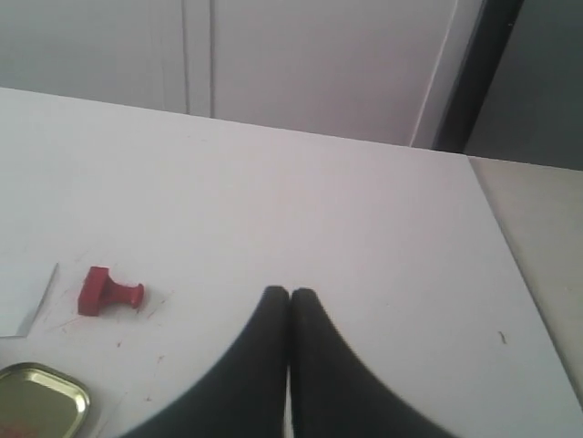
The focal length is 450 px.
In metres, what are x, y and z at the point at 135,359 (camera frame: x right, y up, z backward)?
(-0.134, -0.140, -0.392)

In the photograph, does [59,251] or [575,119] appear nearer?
[59,251]

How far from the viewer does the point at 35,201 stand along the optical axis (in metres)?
0.537

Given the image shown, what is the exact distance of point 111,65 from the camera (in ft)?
2.692

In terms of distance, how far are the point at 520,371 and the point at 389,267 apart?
156mm

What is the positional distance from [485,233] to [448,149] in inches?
12.06

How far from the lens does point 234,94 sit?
835 mm

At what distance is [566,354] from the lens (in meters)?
0.438

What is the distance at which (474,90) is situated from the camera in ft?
2.521

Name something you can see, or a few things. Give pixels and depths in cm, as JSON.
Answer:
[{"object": "stamp", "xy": [107, 290], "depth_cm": 42.6}, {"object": "paper", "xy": [23, 296], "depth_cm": 43.2}, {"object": "lid", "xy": [41, 401], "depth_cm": 35.3}]

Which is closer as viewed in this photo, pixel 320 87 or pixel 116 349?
pixel 116 349

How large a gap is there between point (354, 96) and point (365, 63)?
61 mm

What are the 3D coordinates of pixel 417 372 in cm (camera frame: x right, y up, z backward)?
(11.4, -15.7, -40.7)

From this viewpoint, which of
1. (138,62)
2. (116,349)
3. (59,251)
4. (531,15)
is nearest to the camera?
(116,349)

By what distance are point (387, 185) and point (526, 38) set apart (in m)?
0.343

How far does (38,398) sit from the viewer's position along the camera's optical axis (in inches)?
13.99

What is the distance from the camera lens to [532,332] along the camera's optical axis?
0.453 m

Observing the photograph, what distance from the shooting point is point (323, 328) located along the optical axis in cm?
9.0
